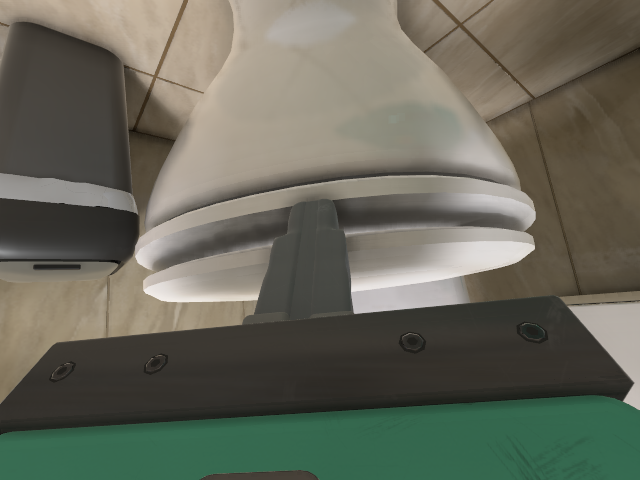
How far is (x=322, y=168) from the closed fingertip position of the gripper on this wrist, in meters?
0.030

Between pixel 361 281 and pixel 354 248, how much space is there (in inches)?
2.83

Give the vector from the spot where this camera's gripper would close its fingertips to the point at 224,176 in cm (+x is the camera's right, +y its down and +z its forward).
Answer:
(-5.2, -2.5, 2.5)

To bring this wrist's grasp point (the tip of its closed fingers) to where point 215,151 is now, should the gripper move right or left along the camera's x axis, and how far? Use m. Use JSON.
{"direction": "left", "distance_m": 0.060}

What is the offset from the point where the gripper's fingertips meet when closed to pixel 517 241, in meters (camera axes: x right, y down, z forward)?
(0.120, 0.011, 0.037)

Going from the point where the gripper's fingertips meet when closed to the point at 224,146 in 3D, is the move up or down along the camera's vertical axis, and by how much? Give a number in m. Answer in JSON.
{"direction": "up", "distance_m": 0.045}

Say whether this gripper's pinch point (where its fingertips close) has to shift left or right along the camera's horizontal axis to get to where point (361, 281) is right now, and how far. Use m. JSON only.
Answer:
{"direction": "right", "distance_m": 0.031}

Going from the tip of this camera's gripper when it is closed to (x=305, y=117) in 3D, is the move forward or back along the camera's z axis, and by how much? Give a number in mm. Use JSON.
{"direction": "forward", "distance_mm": 25}

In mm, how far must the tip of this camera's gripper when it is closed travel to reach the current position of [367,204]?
27

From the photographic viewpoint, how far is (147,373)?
2.43 inches

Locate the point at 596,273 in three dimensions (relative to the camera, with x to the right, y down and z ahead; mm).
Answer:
(616, 75, 705)

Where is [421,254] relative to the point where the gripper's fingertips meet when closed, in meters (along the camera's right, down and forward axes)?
(0.054, 0.018, 0.009)

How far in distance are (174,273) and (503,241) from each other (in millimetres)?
188

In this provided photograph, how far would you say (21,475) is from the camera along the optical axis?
0.048m

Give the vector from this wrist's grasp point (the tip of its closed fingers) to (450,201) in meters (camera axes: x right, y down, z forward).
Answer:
(0.070, -0.010, 0.013)

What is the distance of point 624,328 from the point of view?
0.445 meters

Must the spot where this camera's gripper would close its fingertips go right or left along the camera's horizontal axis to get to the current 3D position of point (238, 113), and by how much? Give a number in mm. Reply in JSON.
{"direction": "left", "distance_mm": 49}

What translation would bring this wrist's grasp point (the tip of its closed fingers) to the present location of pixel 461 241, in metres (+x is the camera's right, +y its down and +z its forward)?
(0.074, 0.011, 0.010)

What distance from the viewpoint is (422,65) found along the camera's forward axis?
22.7cm
